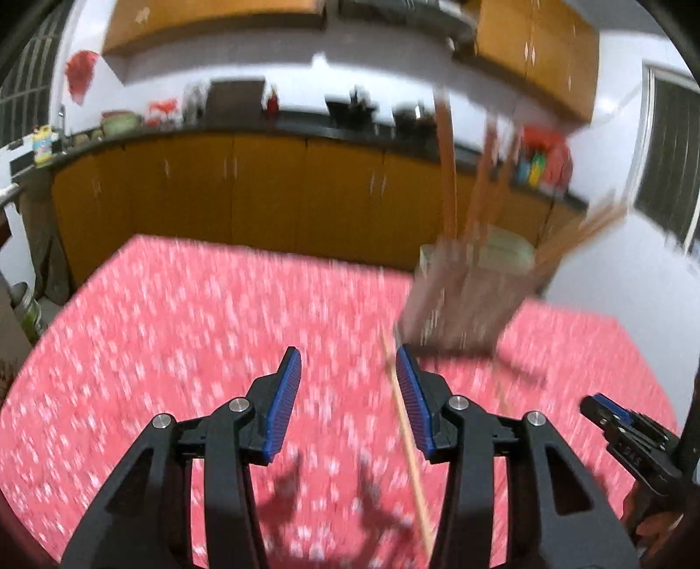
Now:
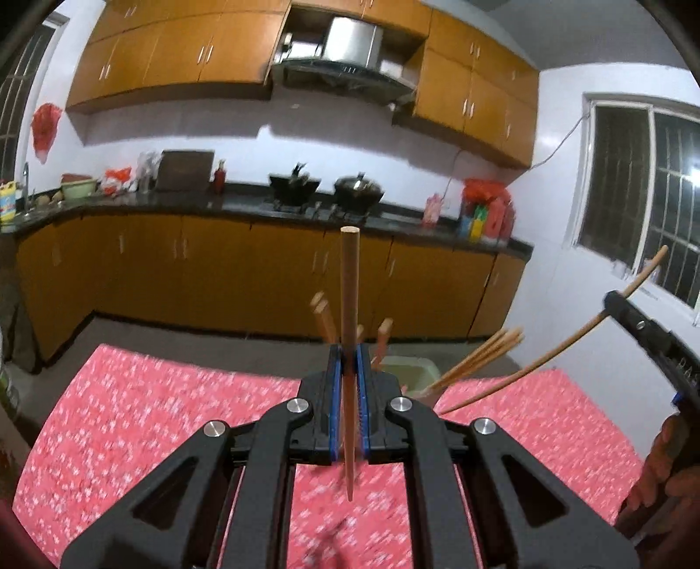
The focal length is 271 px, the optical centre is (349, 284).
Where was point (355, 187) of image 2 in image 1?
[414, 117]
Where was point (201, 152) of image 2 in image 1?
[252, 81]
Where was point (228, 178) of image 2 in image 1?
[281, 105]
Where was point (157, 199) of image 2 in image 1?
[206, 124]
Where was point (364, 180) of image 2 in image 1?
[423, 110]
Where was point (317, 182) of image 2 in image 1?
[376, 108]
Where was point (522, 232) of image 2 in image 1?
[579, 188]
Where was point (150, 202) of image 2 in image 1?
[198, 127]
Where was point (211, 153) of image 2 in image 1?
[262, 81]
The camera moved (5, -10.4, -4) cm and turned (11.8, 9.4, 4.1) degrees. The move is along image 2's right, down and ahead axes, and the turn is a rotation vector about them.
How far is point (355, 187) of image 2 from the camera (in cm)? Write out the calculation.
In image 1: (414, 117)
Lens distortion: too large to triangulate
Depth by eye ≈ 151.1 cm
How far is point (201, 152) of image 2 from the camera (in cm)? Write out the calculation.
In image 1: (252, 81)
Lens distortion: too large to triangulate
Depth by eye ≈ 147.7 cm
